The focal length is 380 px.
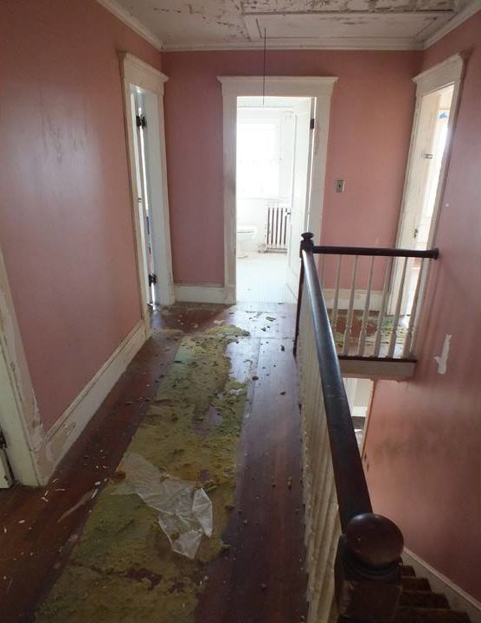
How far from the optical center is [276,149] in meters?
6.61

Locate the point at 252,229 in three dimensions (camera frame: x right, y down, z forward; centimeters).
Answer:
(20, -141, 659)

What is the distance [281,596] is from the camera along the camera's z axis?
1.49 m

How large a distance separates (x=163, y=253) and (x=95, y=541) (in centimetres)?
293

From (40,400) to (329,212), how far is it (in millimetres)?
3133

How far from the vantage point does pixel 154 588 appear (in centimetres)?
150

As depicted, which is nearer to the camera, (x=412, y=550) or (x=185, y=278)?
(x=412, y=550)

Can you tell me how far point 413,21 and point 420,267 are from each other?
1841 millimetres

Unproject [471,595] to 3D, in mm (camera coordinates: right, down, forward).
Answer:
(1216, 1493, 2006)

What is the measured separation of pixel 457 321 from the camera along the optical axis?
2521 millimetres

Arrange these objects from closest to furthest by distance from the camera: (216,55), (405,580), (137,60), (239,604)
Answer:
(239,604) → (405,580) → (137,60) → (216,55)

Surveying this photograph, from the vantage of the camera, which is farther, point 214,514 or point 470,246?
point 470,246

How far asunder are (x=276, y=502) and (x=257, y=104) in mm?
5080

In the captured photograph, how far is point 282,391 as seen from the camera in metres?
2.73

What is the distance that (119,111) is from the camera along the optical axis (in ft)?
9.06

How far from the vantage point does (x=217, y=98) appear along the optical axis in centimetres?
366

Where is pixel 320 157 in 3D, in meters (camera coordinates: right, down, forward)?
(0.78, -1.51, 3.74)

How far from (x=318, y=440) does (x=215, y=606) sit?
746 mm

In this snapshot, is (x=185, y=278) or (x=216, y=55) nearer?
(x=216, y=55)

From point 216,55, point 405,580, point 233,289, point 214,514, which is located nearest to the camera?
point 214,514

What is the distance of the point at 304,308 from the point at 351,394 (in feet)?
9.98

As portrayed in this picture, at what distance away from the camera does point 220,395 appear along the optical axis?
269cm

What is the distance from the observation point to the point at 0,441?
6.06ft
